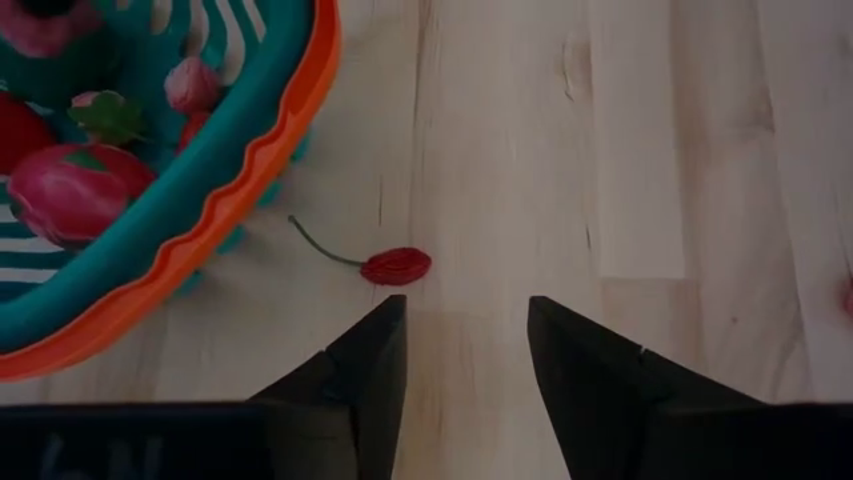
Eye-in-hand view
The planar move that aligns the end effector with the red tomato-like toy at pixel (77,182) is fifteen centimetres to the left and two centimetres up.
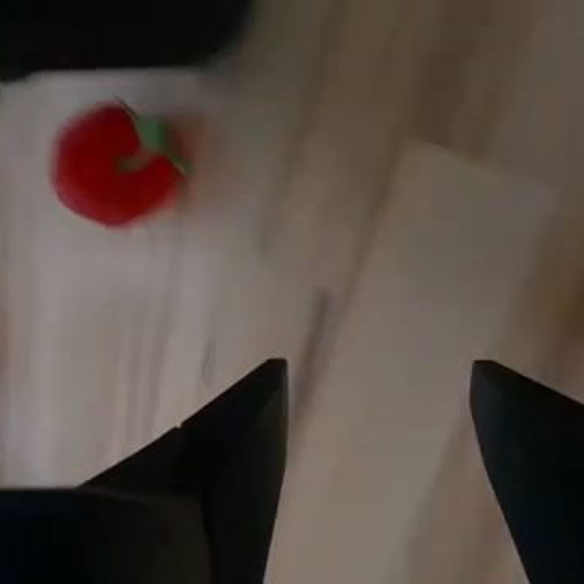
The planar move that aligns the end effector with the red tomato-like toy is eight centimetres to the left and four centimetres up.
